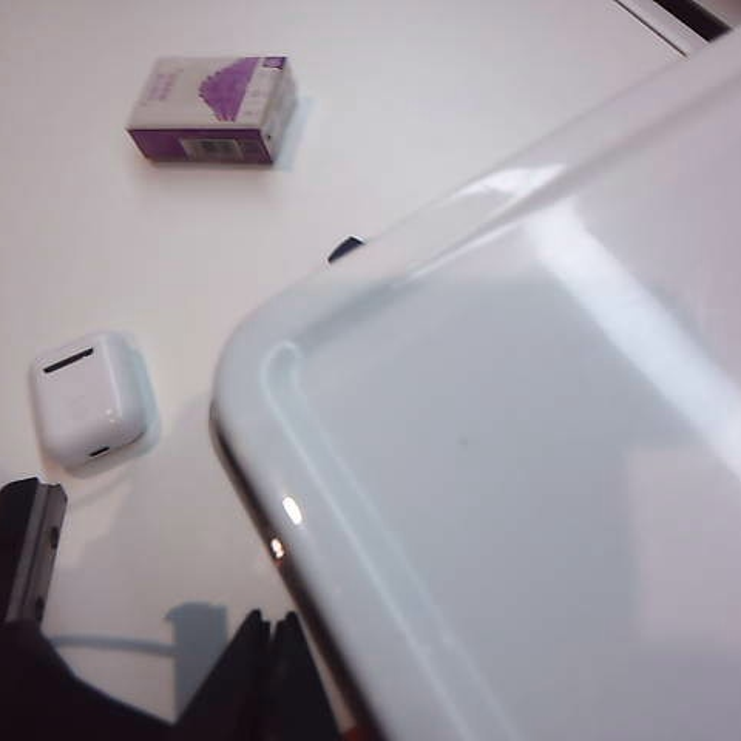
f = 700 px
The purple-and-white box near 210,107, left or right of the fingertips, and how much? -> It's 2.5 in to the left.
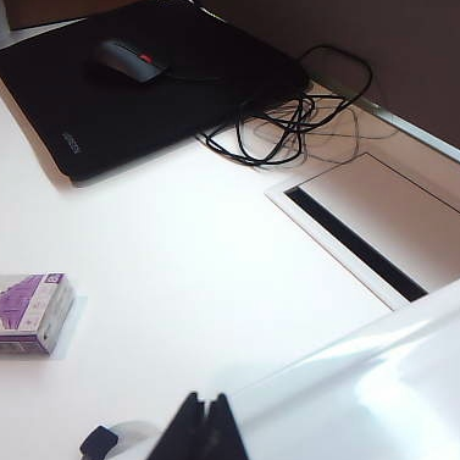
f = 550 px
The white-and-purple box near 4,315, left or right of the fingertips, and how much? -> It's 6.5 in to the left.
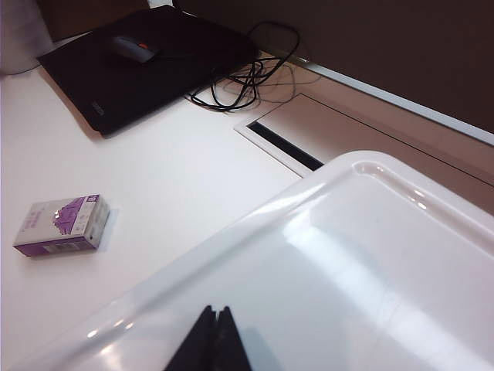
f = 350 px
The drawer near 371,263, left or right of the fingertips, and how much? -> It's 3.6 in to the right.
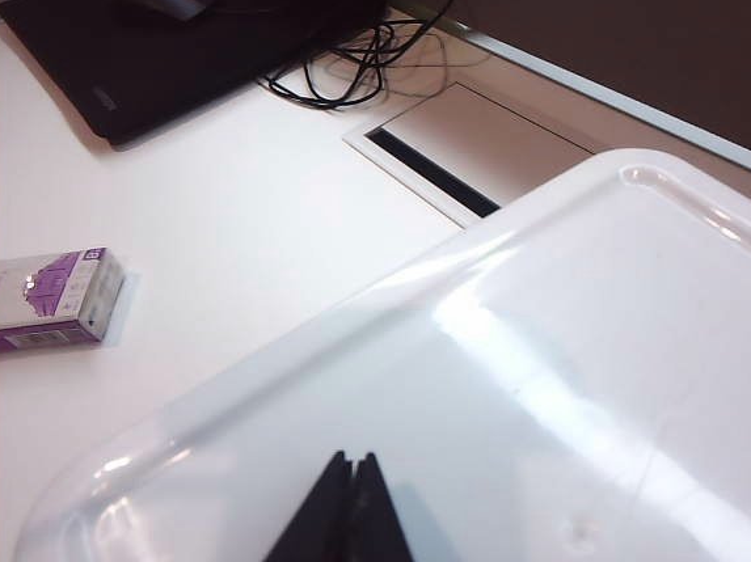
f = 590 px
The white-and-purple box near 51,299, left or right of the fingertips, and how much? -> It's 7.6 in to the left.
